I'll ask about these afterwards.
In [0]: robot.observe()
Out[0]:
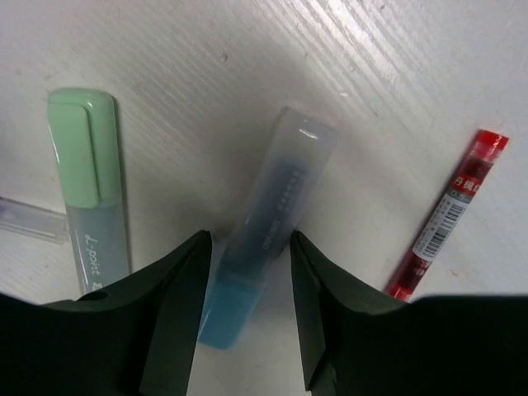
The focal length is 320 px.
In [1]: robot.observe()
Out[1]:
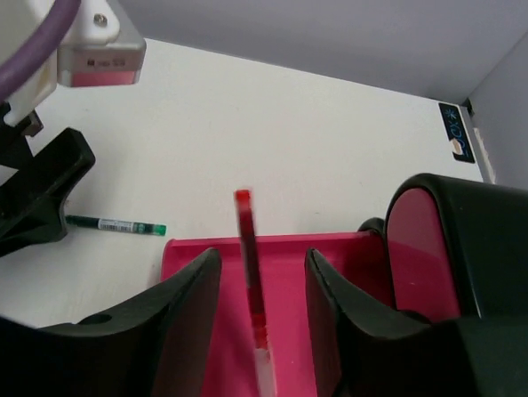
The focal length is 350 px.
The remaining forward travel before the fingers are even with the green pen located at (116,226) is 115 mm.
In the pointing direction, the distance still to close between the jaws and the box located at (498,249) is 19 mm.
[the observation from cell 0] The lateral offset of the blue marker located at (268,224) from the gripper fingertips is 8 mm right.
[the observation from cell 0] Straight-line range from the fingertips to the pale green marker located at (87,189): 71 mm.
